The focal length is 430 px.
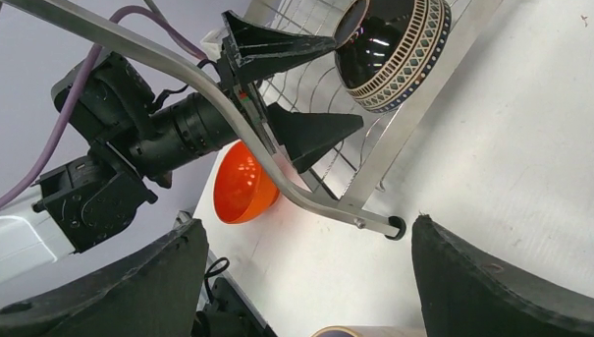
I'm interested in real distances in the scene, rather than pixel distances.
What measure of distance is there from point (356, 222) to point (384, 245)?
75mm

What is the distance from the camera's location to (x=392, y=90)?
13.37 inches

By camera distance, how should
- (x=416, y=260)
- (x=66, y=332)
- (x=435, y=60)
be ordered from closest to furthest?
(x=66, y=332) < (x=416, y=260) < (x=435, y=60)

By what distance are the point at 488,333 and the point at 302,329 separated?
42.2 centimetres

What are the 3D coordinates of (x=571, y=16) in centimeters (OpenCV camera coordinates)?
(22.4, -12.4, 33.6)

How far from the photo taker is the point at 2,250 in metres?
0.340

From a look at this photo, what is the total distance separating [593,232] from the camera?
0.935 ft

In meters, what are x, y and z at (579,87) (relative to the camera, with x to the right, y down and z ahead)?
(0.218, -0.062, 0.317)

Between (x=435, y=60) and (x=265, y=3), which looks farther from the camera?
(x=265, y=3)

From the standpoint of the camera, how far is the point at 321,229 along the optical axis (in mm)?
495

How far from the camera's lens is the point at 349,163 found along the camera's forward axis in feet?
1.606

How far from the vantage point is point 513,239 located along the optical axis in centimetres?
32.6

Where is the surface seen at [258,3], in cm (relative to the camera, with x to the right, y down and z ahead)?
(-5.5, -24.0, 62.2)

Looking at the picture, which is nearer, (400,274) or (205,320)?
(400,274)

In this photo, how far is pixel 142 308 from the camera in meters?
0.094

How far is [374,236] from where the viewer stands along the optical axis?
433mm

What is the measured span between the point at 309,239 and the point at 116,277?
0.422 meters

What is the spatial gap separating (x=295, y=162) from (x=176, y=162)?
10.8cm

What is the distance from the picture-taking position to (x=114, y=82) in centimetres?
33.4

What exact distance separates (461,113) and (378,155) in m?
0.098

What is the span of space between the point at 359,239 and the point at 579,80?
0.245 metres

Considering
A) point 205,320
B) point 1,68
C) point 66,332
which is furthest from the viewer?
point 1,68

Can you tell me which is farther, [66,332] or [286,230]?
[286,230]
